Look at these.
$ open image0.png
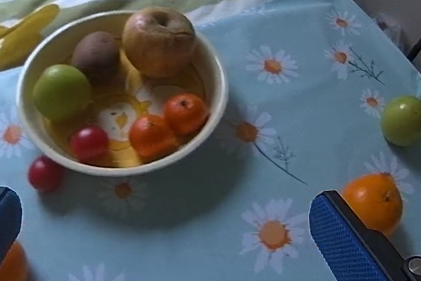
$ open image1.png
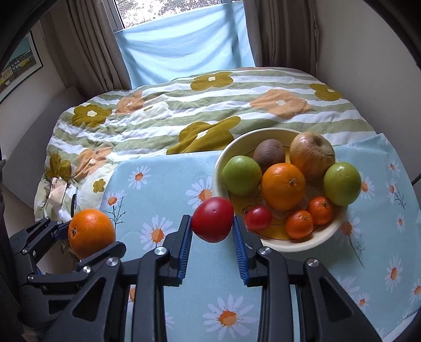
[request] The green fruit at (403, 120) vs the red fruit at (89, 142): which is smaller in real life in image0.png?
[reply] red fruit
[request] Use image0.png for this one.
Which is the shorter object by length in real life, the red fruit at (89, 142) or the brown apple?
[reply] red fruit
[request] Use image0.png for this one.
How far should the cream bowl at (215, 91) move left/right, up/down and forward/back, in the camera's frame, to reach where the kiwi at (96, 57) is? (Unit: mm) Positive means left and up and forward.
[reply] [+114, +33, +3]
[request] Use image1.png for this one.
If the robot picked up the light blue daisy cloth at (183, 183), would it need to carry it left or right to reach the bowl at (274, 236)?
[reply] right
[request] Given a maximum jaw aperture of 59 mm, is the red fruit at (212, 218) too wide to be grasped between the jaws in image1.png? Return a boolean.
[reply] False
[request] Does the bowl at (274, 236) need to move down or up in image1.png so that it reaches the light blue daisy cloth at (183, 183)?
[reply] up
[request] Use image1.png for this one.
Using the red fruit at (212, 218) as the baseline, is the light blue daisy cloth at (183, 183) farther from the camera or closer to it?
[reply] farther
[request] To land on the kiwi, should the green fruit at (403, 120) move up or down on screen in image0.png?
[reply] up
